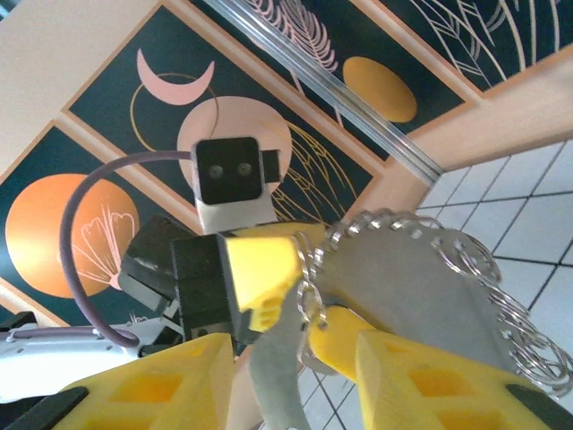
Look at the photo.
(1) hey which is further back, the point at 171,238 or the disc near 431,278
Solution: the point at 171,238
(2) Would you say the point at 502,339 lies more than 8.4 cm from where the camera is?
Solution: yes
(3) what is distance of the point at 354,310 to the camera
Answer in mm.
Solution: 138 mm
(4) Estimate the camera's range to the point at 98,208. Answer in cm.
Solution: 74.3 cm
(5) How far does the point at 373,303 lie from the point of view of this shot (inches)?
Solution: 5.5 in
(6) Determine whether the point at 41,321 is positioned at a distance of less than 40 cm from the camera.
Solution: no
